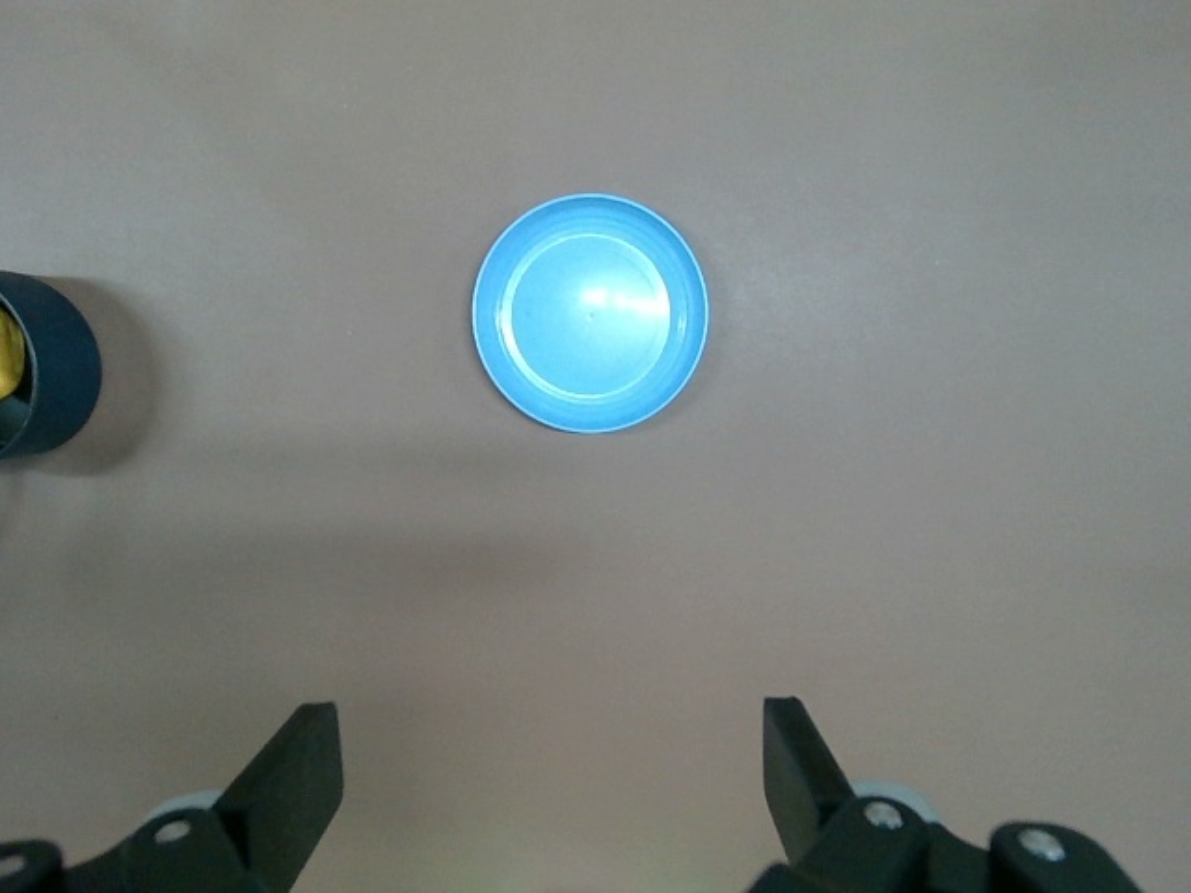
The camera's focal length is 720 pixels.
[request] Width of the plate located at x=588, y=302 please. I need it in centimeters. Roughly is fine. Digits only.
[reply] 20
